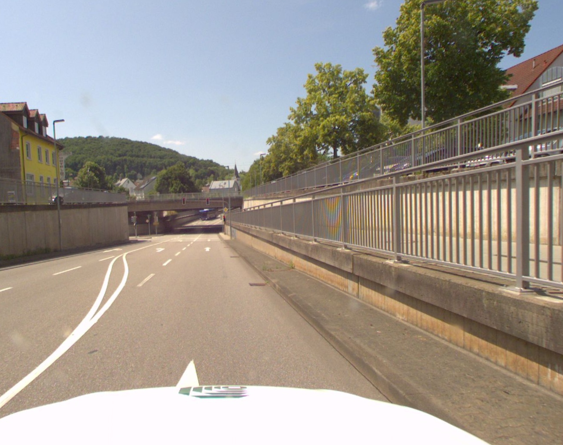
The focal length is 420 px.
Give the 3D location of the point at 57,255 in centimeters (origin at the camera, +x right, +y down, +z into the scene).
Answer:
(-1284, 186, 2208)

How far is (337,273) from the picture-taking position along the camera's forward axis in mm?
9125

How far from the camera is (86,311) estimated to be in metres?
7.16

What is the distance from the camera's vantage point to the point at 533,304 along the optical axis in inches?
147

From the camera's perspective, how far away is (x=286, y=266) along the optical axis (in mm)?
14090

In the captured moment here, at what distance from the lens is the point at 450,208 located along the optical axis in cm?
518

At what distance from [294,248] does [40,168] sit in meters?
39.5

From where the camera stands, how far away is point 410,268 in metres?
5.74

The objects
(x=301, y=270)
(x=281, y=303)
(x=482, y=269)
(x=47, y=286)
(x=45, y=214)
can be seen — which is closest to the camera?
(x=482, y=269)

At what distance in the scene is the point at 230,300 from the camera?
28.6 ft

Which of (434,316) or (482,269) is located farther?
(434,316)

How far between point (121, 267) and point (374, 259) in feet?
37.3

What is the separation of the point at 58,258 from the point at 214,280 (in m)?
13.1

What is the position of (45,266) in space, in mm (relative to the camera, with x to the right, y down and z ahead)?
(-9560, 1784, 15567)

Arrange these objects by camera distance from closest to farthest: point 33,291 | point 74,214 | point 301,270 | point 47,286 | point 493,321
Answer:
1. point 493,321
2. point 33,291
3. point 47,286
4. point 301,270
5. point 74,214

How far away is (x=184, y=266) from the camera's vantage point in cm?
1577

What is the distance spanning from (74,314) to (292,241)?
7.43 meters

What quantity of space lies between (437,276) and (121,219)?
4383cm

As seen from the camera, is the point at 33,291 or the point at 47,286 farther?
the point at 47,286

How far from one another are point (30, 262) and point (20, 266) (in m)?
1.93

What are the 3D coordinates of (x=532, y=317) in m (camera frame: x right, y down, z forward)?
(1.95, 0.75, 3.74)

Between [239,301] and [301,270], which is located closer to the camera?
[239,301]

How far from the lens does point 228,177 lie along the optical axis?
47050 millimetres
